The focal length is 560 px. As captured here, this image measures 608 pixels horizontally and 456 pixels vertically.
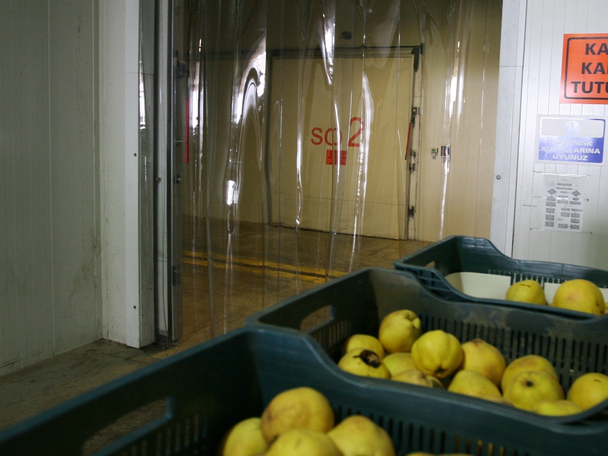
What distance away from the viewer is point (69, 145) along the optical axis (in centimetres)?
330

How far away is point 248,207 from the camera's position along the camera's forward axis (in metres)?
3.97

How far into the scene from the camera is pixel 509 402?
3.23 ft

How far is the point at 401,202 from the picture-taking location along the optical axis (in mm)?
5368

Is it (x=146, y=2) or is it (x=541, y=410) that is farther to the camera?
(x=146, y=2)

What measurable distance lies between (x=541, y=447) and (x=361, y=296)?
2.24 ft

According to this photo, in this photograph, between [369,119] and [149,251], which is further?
[149,251]

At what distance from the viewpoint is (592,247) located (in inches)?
81.2

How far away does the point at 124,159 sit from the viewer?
11.1ft

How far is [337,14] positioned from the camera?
9.31 ft

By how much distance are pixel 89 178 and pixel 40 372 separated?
1.06 m

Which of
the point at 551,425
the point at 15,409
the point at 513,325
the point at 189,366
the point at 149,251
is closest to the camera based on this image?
the point at 551,425

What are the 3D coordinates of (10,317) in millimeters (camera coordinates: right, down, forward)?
(-1430, 439, 3144)

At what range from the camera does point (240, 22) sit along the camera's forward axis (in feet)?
10.2

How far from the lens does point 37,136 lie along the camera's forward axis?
3.15m

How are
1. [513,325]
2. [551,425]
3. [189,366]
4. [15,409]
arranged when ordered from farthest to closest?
[15,409] > [513,325] > [189,366] > [551,425]

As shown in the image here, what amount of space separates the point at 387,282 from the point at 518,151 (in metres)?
1.11

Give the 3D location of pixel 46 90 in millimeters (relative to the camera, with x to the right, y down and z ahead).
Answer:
(-1294, -723, 3153)

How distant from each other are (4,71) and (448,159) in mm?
2172

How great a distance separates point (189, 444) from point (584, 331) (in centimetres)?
78

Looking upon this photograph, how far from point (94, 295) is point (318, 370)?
2856mm

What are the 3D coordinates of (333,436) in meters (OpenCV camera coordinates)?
(0.05, 0.31, 0.87)

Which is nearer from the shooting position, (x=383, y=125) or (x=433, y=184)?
(x=383, y=125)
